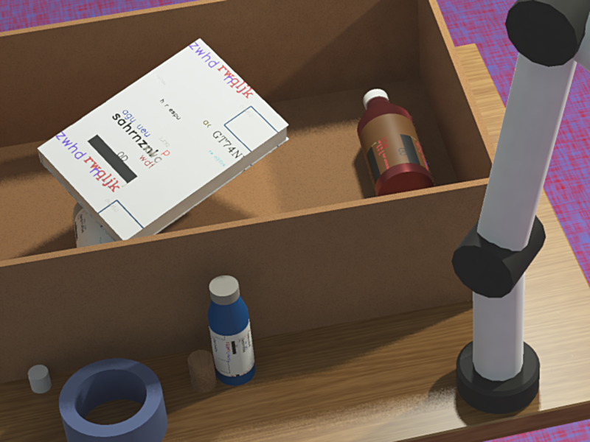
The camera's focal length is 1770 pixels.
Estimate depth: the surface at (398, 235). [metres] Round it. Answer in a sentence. The camera sees the surface at (398, 235) at a depth of 1.9 metres.
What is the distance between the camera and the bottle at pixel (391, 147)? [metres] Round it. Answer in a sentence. The bottle at pixel (391, 147) lies at roughly 2.0 metres from the camera.
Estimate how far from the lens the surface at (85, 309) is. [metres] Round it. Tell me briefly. The depth at the surface at (85, 309) is 1.9 metres.
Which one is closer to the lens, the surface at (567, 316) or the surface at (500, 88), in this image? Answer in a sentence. Checking the surface at (567, 316) against the surface at (500, 88), the one with less depth is the surface at (567, 316).
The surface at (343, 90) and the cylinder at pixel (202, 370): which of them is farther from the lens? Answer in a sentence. Comparing the cylinder at pixel (202, 370) and the surface at (343, 90), the more distant object is the surface at (343, 90).
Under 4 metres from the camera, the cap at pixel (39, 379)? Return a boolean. true
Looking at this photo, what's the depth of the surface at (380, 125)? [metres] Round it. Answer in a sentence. The surface at (380, 125) appears at a camera distance of 2.1 metres.
